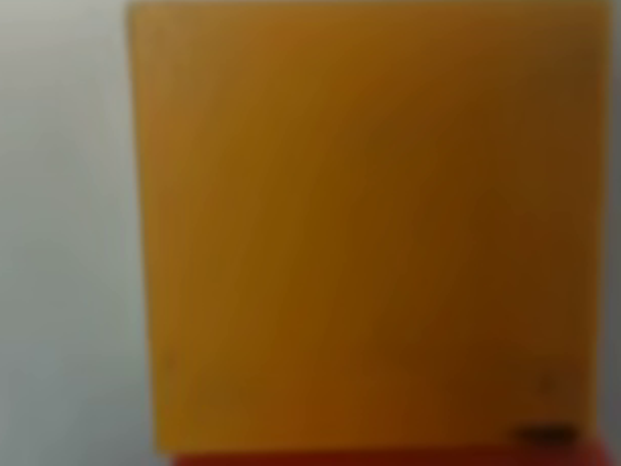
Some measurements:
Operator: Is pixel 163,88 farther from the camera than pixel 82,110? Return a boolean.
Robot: False
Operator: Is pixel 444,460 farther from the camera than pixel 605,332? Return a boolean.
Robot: False
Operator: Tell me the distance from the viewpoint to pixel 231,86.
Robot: 10.8 centimetres.
